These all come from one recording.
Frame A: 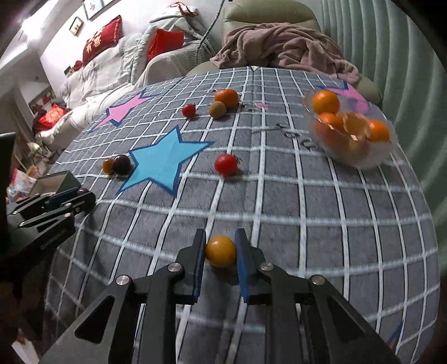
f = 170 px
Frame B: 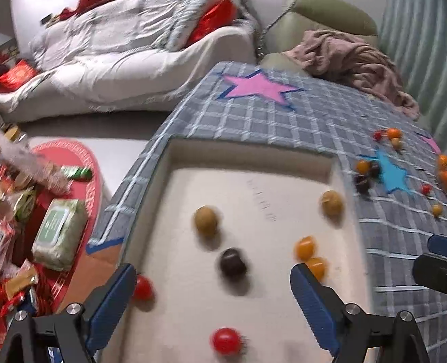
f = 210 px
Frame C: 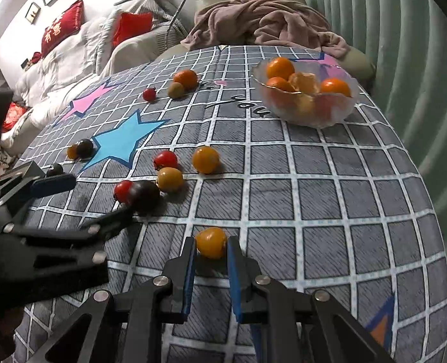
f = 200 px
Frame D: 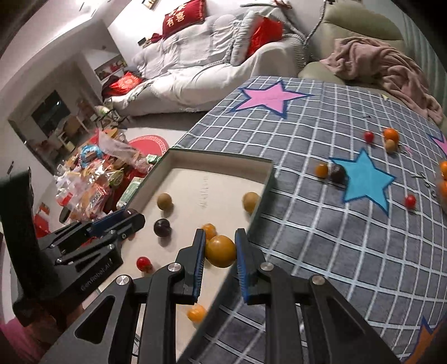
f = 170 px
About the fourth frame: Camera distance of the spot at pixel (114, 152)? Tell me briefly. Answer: 56.7cm, roughly.
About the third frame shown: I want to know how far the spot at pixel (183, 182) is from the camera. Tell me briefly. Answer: Roughly 16.9cm.
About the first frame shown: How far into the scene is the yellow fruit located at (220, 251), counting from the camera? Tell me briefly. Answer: I'd estimate 10.1cm.
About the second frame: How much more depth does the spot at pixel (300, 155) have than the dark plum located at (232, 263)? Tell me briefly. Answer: Roughly 9.2cm.
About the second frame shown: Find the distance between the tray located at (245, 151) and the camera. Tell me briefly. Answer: Maybe 25.0cm.
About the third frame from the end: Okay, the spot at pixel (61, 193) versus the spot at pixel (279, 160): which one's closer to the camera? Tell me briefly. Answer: That's the spot at pixel (279, 160).
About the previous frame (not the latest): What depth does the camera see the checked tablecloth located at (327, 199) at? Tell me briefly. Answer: Maybe 14.1cm.
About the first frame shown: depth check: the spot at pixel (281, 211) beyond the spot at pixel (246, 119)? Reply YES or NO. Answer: NO
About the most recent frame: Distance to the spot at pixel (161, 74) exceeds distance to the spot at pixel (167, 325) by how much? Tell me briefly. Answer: 171.1cm more distance.
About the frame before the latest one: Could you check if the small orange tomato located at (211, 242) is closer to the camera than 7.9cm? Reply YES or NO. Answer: NO
